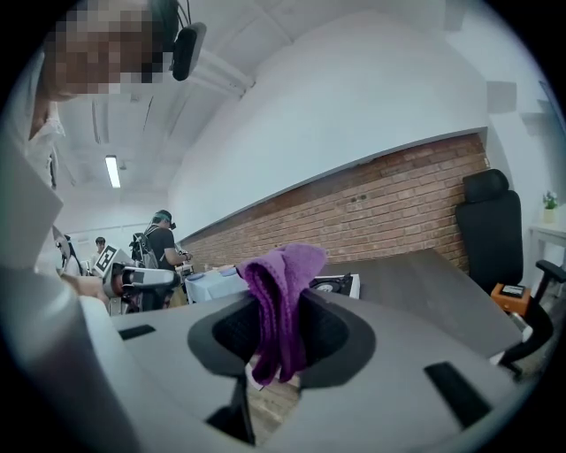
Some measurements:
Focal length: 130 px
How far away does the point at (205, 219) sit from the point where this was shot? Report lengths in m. 1.90 metres
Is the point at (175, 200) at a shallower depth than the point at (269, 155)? no
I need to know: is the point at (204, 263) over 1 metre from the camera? yes
